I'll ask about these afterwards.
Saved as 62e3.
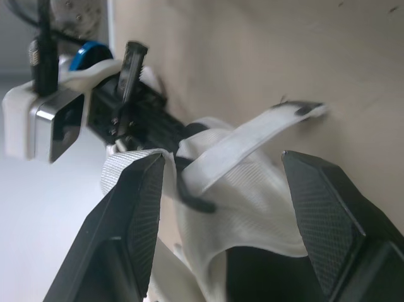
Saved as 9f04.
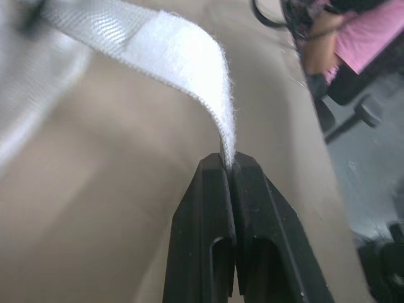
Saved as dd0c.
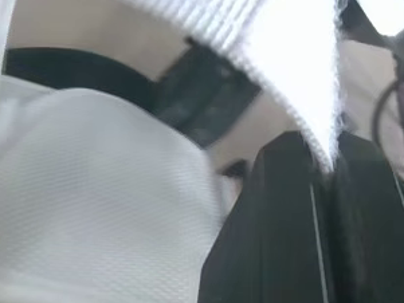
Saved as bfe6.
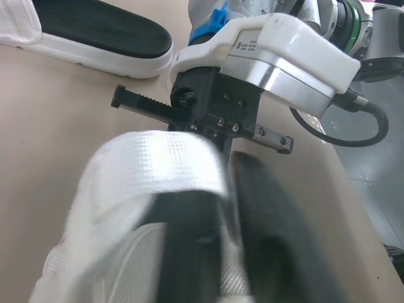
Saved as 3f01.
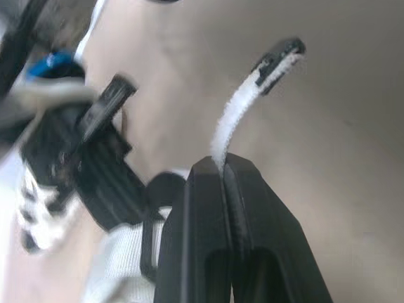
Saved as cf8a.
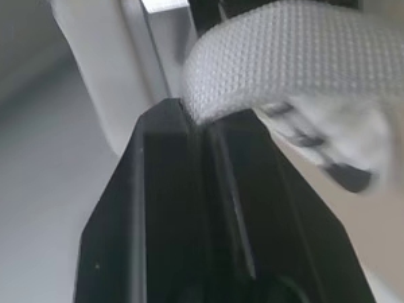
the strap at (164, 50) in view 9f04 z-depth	7.0 cm
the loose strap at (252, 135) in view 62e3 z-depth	10.6 cm
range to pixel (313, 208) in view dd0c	6.7 cm
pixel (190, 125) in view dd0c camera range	21.4 cm
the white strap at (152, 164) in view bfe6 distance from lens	7.0 cm
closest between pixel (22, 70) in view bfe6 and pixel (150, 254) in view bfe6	pixel (150, 254) in view bfe6
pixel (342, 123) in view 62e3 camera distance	11.7 cm
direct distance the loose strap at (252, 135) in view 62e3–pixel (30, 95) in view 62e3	12.4 cm
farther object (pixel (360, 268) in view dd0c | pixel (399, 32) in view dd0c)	pixel (399, 32) in view dd0c
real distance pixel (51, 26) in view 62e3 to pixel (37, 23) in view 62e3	0.6 cm
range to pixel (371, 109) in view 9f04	93.1 cm
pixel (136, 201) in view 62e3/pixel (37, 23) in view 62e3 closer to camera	pixel (136, 201) in view 62e3
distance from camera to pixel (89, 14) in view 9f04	6.8 cm
